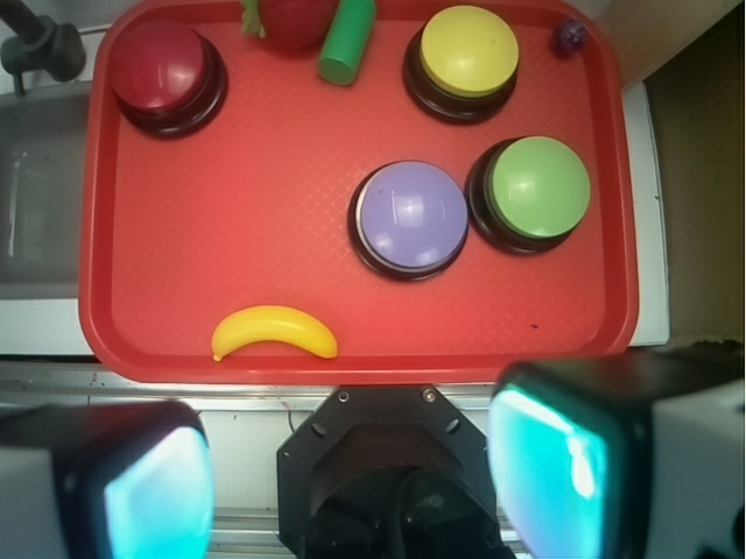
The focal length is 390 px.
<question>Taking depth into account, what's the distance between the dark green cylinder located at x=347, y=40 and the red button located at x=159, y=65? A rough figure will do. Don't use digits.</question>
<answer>Five inches</answer>
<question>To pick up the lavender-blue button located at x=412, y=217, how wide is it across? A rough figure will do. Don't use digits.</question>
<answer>Three inches</answer>
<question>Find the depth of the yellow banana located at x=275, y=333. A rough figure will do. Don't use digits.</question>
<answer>Ten inches</answer>
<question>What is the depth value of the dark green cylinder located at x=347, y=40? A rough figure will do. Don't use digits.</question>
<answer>Ten inches</answer>
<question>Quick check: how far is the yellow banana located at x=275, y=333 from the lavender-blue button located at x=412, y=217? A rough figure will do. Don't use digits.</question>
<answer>Five inches</answer>
